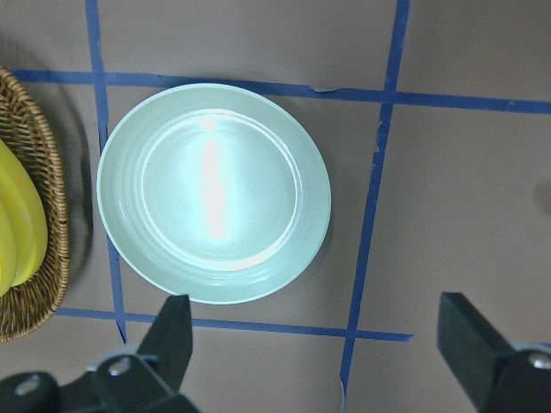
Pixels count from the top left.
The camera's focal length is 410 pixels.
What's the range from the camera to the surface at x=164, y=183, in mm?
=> 364 mm
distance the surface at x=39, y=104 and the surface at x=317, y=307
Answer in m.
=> 0.311 m
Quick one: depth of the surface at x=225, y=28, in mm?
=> 322 mm
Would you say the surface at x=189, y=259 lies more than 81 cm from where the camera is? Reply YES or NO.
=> NO
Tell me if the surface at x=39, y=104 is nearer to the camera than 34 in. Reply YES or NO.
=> YES
